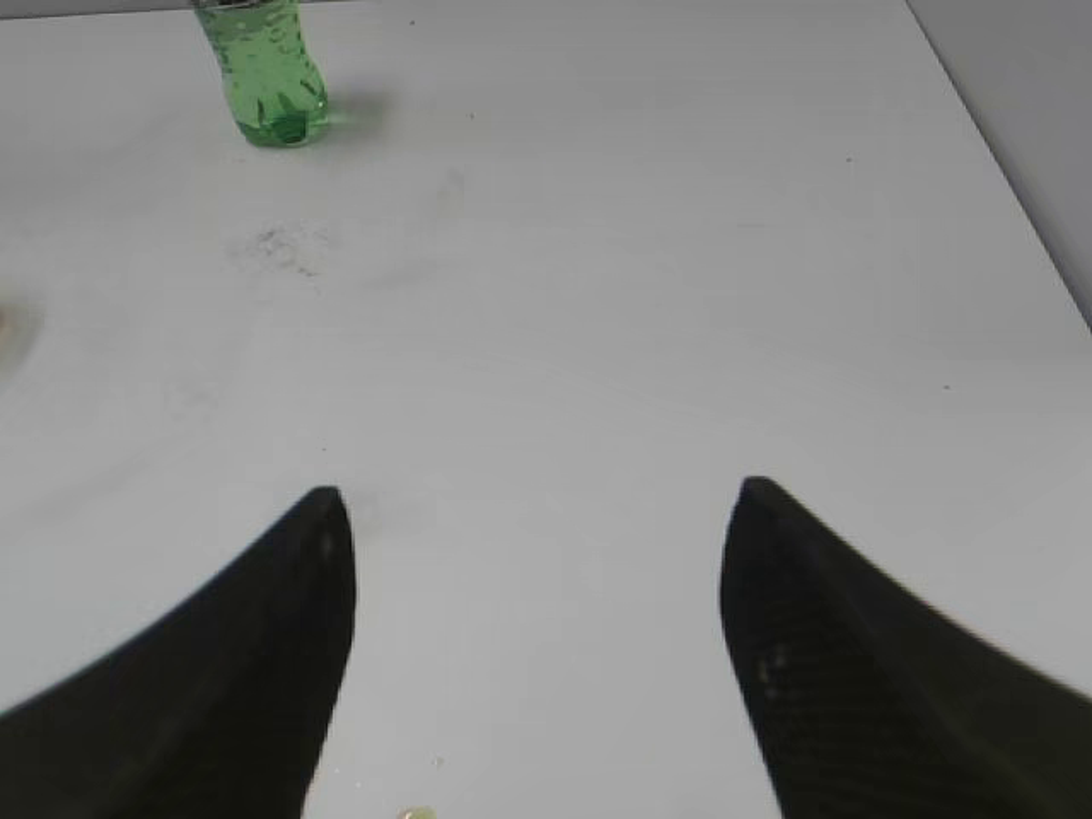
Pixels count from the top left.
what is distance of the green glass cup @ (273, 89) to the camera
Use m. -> 0.505 m
